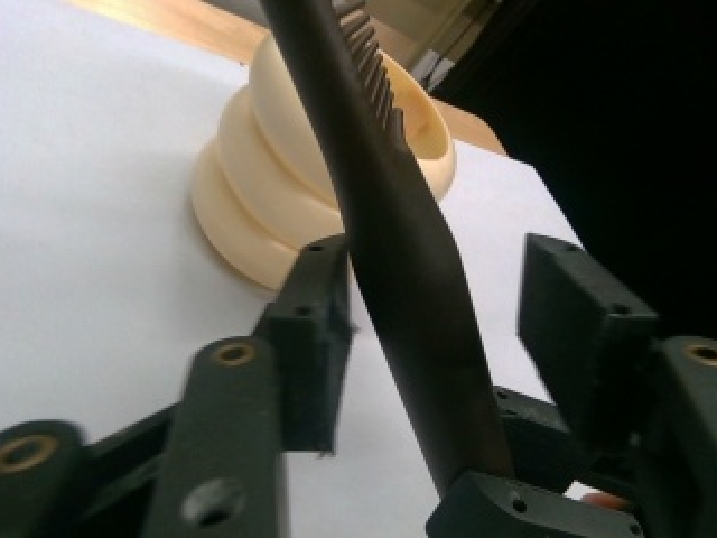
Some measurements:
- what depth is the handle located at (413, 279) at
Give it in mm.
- Approx. 86 mm.
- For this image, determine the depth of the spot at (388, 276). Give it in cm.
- Approx. 8.8 cm.
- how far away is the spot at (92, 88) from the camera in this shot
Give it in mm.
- Approx. 256 mm.
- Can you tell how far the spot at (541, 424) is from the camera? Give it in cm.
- Approx. 12.3 cm.
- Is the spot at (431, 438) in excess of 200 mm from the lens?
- No.
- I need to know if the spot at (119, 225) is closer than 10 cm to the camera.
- No.
